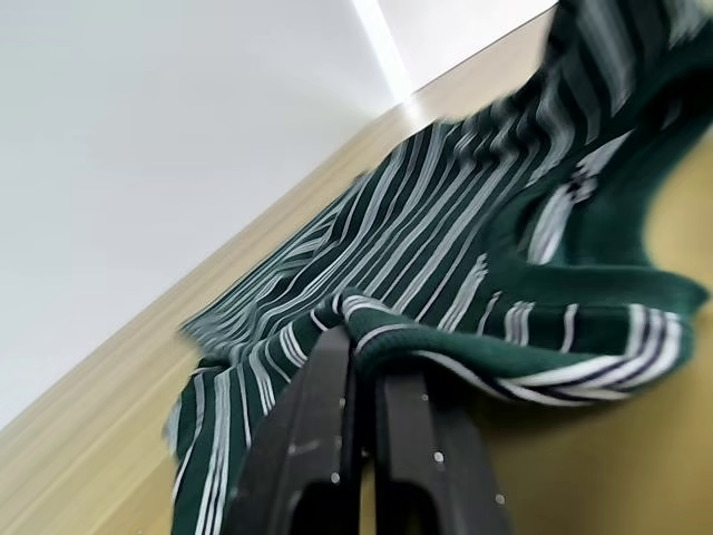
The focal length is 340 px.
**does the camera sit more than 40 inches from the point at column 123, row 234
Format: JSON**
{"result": false}

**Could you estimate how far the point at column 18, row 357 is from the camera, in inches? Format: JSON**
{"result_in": 17.4}

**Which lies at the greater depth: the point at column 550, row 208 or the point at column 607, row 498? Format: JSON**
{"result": "point at column 550, row 208"}

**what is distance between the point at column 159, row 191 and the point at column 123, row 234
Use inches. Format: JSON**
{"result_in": 3.4}

